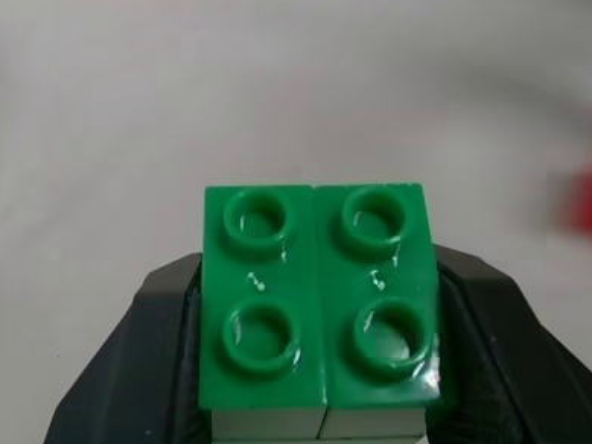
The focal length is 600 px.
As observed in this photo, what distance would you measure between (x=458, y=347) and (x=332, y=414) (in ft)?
0.06

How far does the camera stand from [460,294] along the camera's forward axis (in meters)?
0.08

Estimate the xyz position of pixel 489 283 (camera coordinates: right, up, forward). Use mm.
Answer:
(25, -8, 78)

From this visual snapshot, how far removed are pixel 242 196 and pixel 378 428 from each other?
0.04m

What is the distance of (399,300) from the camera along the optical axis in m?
0.07

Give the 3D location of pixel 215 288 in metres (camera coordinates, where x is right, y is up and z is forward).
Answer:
(-0.011, -0.009, 0.078)

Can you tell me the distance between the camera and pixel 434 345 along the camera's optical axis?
77mm

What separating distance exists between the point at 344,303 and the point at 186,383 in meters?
0.02

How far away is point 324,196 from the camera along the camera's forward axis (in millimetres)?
86

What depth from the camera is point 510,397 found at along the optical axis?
6.3cm

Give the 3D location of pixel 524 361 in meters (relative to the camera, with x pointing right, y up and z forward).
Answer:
(0.025, -0.015, 0.066)

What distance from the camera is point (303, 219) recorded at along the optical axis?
8.4 centimetres

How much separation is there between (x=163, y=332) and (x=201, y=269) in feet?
0.06

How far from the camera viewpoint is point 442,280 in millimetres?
82

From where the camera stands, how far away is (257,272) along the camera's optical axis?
7.9 centimetres

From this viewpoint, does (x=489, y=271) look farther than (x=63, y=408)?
Yes

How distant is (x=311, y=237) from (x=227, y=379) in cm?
2.2

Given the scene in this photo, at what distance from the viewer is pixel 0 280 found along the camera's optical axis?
0.23 meters

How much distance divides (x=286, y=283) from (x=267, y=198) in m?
0.01

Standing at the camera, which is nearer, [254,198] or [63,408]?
[63,408]
